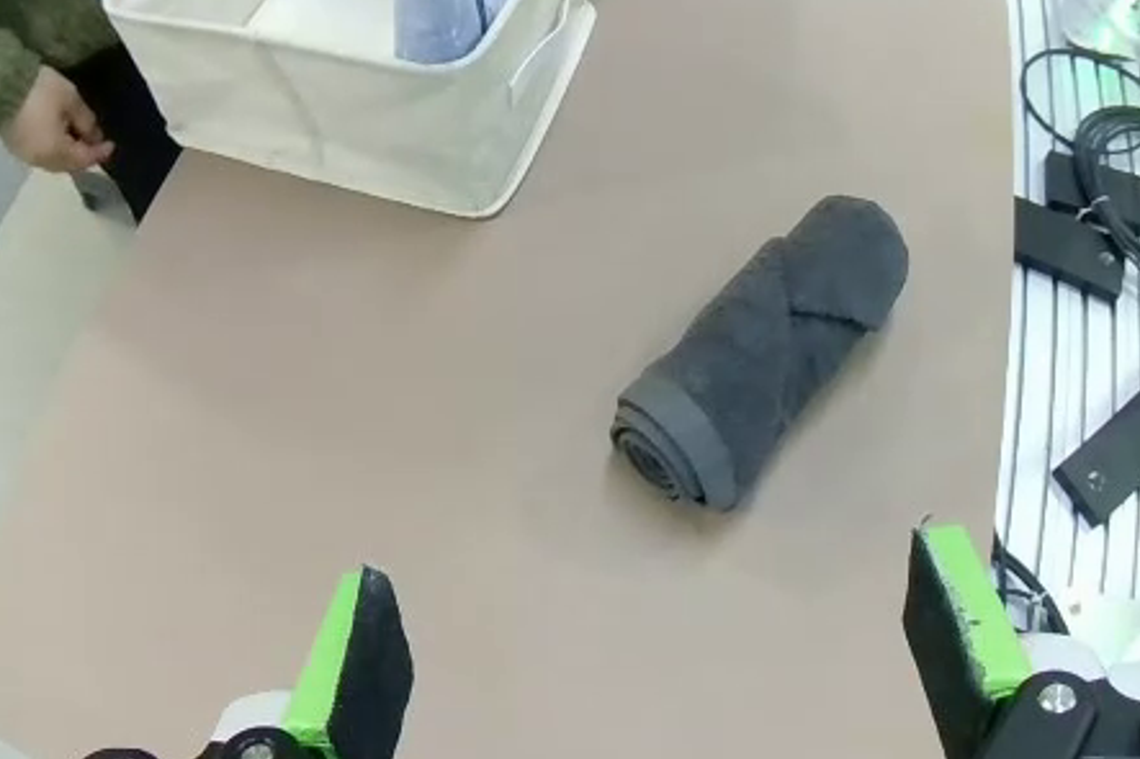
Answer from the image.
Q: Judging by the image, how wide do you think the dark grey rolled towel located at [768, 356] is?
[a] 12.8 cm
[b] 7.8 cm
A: b
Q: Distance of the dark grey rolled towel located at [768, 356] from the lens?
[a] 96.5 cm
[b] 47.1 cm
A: b
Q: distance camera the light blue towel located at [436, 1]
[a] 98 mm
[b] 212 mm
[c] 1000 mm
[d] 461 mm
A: d
